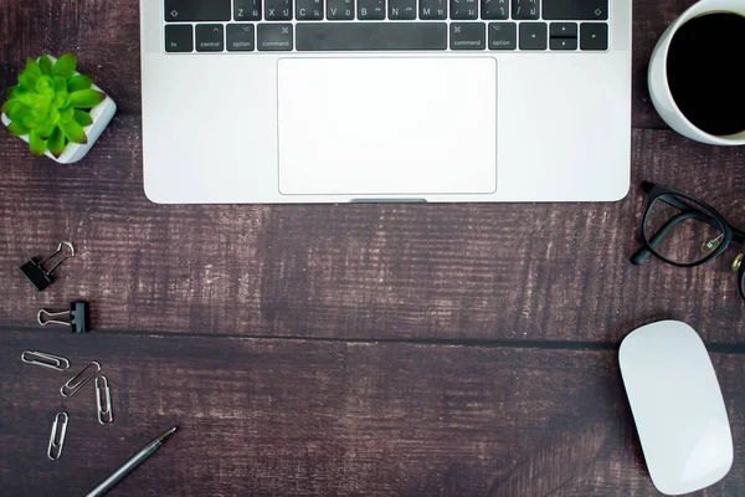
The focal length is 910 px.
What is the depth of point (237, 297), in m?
0.593
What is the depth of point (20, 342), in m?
0.595
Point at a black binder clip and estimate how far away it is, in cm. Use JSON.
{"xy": [44, 273], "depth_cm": 58.7}
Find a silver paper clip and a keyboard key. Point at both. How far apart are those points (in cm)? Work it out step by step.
Silver paper clip: pixel (57, 436), depth ~ 59.7 cm
Keyboard key: pixel (371, 36), depth ~ 55.1 cm
Difference across the image ~ 32.4 cm
Depth difference = 59.7 - 55.1 = 4.6 cm
Straight-line distance = sqrt(difference across the image**2 + depth difference**2) = sqrt(32.4**2 + 4.6**2) = 32.7 cm
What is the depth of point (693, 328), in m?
0.588
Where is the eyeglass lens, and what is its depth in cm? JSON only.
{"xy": [682, 229], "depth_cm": 58.6}
